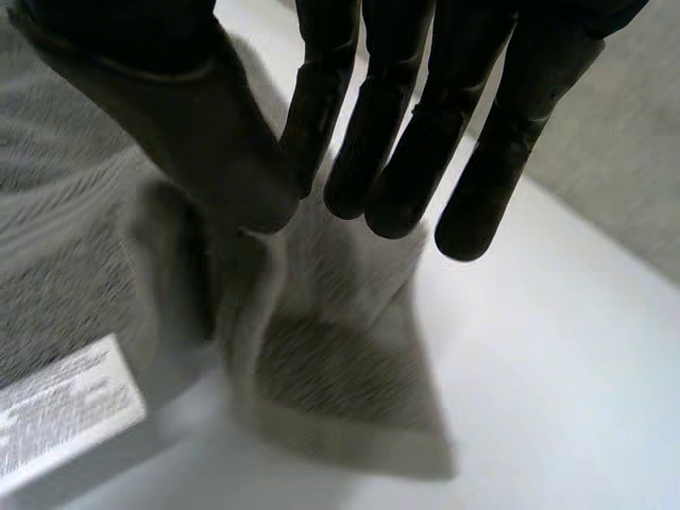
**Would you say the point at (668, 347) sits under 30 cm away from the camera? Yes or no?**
No.

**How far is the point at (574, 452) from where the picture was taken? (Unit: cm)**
~32.3 cm.

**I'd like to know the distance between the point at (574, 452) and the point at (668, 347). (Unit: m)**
~0.220 m.

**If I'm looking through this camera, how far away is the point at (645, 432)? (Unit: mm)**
~353 mm.

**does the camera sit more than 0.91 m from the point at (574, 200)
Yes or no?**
No.

